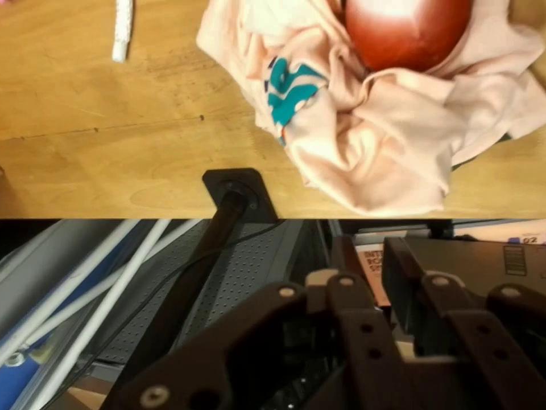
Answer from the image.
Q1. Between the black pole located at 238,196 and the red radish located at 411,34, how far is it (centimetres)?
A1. About 28 cm, straight-line.

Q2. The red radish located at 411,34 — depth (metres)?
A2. About 0.26 m from the camera.

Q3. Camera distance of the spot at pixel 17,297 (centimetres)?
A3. Estimated at 128 cm.

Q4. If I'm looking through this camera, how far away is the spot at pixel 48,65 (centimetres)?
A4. Approximately 47 cm.

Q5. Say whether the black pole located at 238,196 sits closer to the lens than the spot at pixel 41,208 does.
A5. yes

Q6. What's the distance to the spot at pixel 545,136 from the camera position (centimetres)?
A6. Approximately 34 cm.

